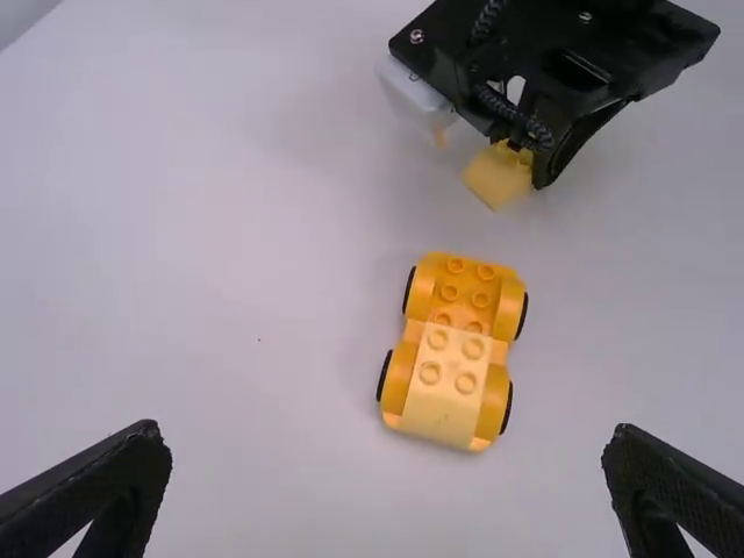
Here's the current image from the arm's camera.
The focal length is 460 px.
[INFO] the pale yellow block near <450, 369> side-to-side offset: 29 mm to the right.
